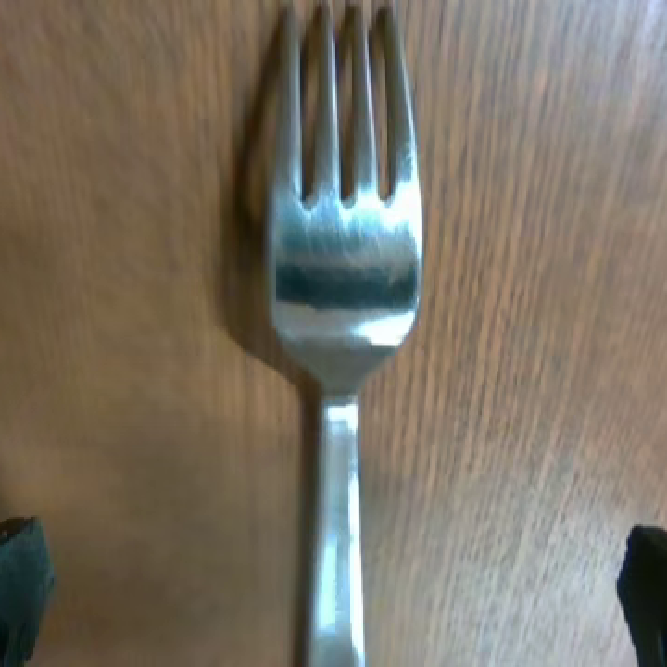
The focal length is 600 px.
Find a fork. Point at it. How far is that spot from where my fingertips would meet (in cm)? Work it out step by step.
Where the fingertips would meet: pixel (328, 551), depth ≈ 9.5 cm
Fork: pixel (345, 241), depth ≈ 10.9 cm
Forward = object depth - fingertip depth = 10.9 - 9.5 = 1.4 cm
Right of the fingertips ≈ 0.3 cm
Down from the fingertips ≈ -5.1 cm
Distance = √(forward² + right² + down²) = √(1.4² + 0.3² + (-5.1)²) = 5.3 cm
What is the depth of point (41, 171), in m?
0.109
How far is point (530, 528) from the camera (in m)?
0.156
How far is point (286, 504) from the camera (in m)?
0.146
